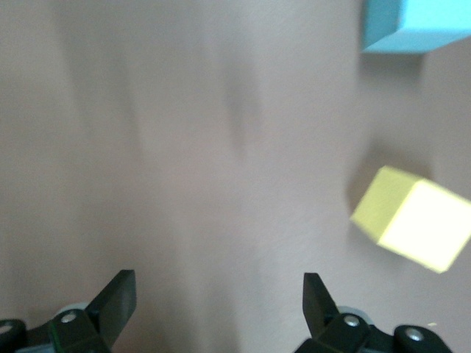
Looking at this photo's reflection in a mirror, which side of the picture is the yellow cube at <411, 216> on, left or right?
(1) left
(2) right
(1)
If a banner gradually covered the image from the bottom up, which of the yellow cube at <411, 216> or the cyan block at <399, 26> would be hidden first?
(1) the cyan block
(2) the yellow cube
(2)
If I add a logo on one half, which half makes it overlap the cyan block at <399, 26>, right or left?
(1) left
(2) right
(2)
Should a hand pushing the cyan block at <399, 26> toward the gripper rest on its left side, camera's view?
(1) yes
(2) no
(2)
